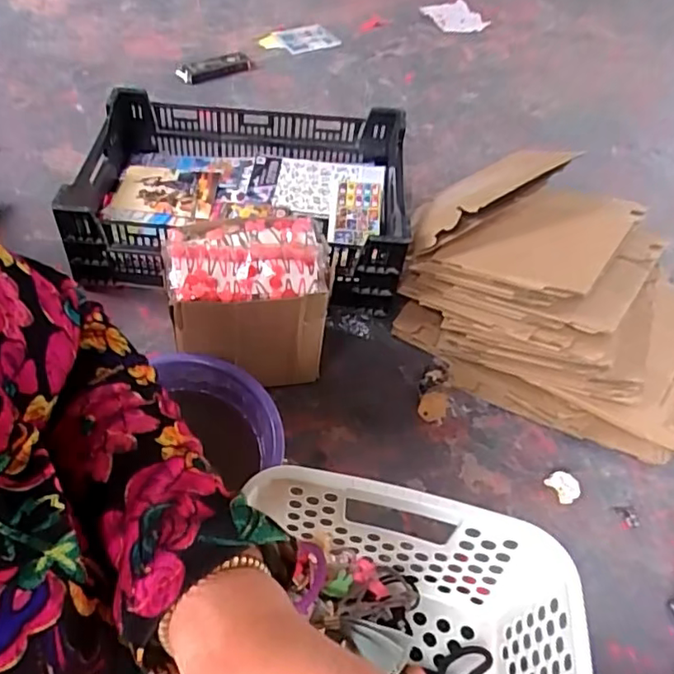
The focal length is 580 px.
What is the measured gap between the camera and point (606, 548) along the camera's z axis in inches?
35.04

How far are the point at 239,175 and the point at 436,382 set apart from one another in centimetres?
60.9

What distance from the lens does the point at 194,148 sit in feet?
4.261

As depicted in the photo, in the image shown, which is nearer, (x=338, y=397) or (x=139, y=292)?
(x=338, y=397)

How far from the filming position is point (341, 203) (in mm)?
1185

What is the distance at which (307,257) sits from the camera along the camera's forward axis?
84.3 cm

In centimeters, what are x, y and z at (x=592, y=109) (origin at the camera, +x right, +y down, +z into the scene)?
(63.9, -58.2, 164.0)

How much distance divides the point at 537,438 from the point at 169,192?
0.830 metres

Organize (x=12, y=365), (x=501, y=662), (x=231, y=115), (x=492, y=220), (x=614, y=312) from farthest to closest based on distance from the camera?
(x=231, y=115) → (x=492, y=220) → (x=614, y=312) → (x=501, y=662) → (x=12, y=365)

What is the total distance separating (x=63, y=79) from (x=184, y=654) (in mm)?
1746

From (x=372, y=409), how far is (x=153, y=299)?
482 millimetres

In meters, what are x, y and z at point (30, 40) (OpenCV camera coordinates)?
(-0.979, -0.949, 1.754)

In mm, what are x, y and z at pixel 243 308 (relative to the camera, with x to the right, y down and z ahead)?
(-134, -39, 801)

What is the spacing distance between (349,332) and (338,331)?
2.0cm

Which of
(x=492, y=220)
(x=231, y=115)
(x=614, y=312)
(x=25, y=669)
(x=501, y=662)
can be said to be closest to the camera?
(x=25, y=669)

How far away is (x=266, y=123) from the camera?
1250 millimetres

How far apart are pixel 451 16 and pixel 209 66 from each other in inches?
30.66

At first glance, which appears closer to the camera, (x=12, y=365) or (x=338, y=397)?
(x=12, y=365)

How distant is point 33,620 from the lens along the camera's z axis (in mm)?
185

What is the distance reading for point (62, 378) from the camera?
274 millimetres

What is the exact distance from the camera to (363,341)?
1066 millimetres

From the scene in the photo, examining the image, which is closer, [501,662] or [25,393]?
[25,393]

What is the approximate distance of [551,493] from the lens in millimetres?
926
